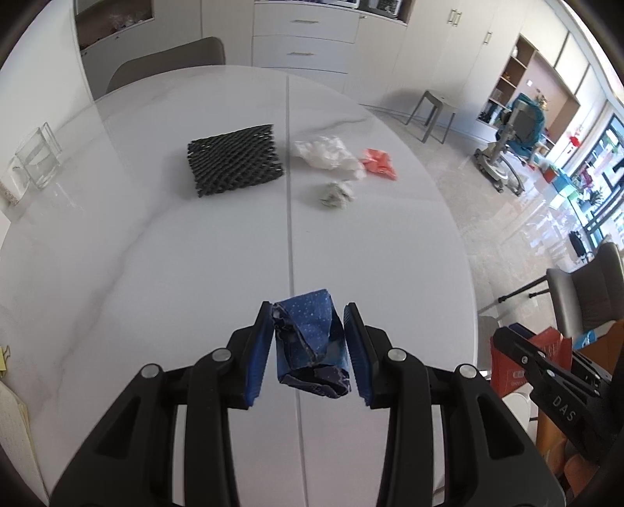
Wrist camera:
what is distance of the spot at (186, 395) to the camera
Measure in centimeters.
6.3 centimeters from the camera.

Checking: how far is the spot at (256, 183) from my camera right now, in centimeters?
The spot at (256, 183) sits about 28.7 centimeters away.

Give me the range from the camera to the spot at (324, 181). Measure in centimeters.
31.4 centimeters or so.

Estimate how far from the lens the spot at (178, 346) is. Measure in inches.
7.6 inches, roughly.

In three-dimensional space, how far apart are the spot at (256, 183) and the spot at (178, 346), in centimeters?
That's roughly 20.9 centimeters.

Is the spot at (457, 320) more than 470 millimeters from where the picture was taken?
no

